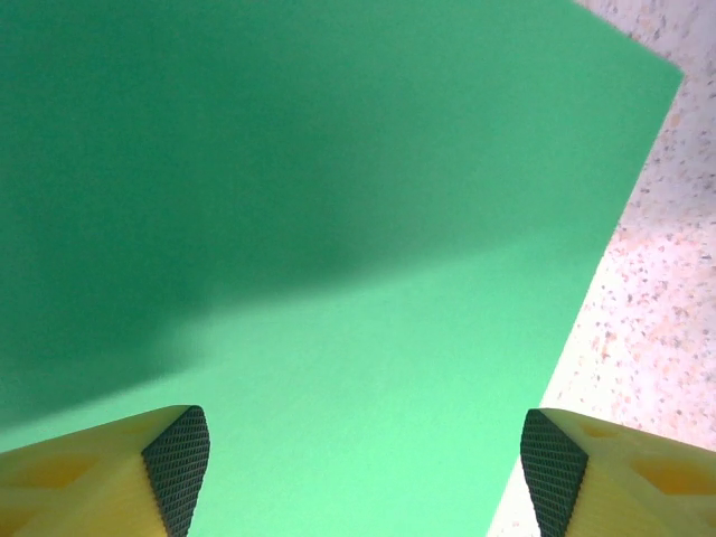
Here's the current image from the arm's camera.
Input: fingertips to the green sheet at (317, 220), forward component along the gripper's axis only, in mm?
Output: 34 mm
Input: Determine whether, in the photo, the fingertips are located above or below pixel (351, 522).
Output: above
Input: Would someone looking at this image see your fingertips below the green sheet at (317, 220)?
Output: yes
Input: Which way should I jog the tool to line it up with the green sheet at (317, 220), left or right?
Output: left
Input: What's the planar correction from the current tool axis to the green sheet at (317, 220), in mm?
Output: 12 mm to the left, 34 mm up
